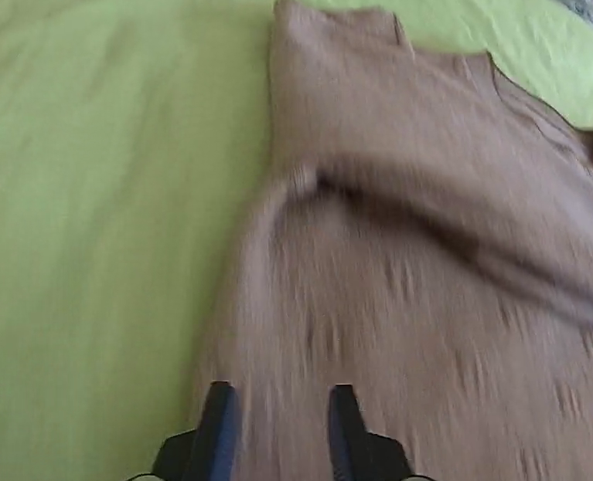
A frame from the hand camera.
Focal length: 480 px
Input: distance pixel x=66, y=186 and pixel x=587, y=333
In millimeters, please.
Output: 264 mm
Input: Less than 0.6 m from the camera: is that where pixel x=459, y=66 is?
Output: yes
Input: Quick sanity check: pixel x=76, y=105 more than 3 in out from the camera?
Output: yes
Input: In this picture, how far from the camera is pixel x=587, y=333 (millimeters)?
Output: 220 mm
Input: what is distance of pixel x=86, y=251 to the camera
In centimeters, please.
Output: 16.8 cm
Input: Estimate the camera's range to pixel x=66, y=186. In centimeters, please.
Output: 18.2 cm
